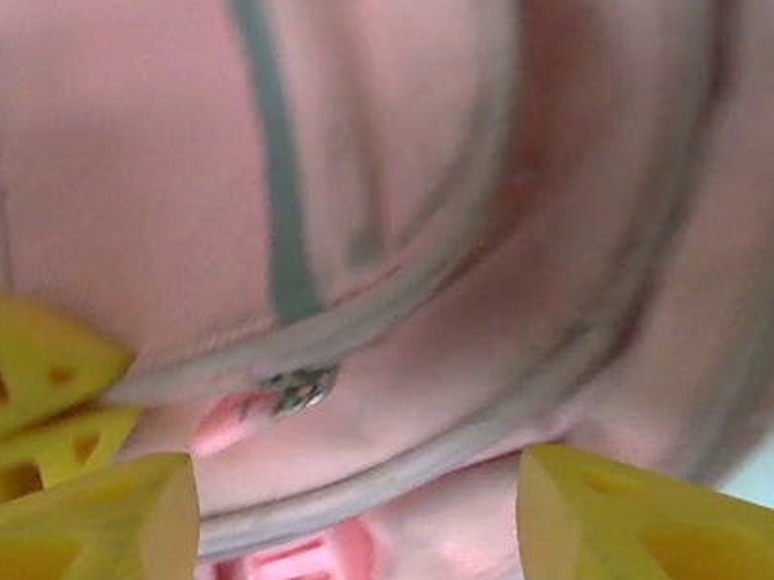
Carrying the backpack at column 470, row 107 to the grey reflective strip at column 291, row 284 means a horizontal move to the left in the frame.
In image terms, the vertical direction the backpack at column 470, row 107 must move to reach the grey reflective strip at column 291, row 284 is down.
